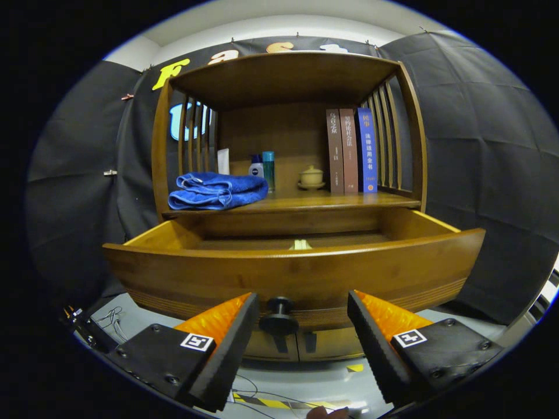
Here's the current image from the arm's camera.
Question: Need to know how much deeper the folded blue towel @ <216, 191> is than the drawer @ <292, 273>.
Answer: Relative to the camera, the folded blue towel @ <216, 191> is deeper than the drawer @ <292, 273> by 19.8 cm.

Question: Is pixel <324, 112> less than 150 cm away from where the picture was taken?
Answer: Yes

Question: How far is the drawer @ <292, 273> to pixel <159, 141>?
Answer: In the real scene, the drawer @ <292, 273> and pixel <159, 141> are separated by 40.8 cm, point to point.

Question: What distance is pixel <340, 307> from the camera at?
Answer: From the look of it, pixel <340, 307> is 17.6 cm from the camera.

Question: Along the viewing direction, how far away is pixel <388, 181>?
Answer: Measured from the camera, pixel <388, 181> is 45.3 cm away.

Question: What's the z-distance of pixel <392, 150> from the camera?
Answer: Seen from the camera, pixel <392, 150> lies at a depth of 41.1 cm.

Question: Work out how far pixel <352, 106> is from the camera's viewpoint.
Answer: Seen from the camera, pixel <352, 106> lies at a depth of 57.9 cm.

